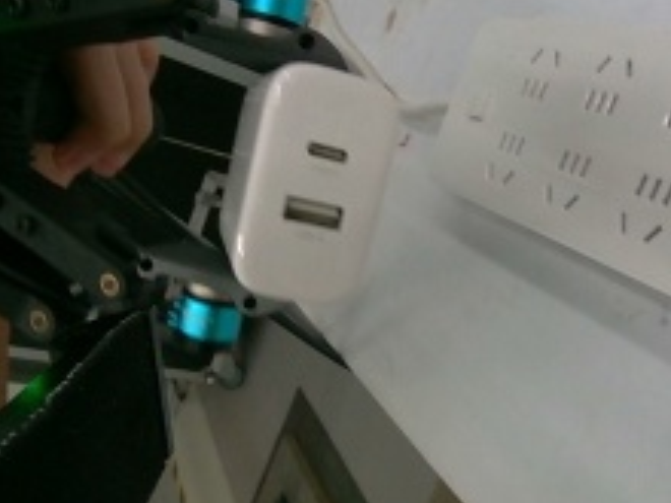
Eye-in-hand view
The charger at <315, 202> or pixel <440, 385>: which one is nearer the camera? The charger at <315, 202>
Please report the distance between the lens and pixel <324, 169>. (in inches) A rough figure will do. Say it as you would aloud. Five inches
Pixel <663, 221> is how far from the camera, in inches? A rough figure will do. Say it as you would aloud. Eight inches
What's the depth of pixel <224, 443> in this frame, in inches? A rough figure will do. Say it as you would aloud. One hundred twelve inches
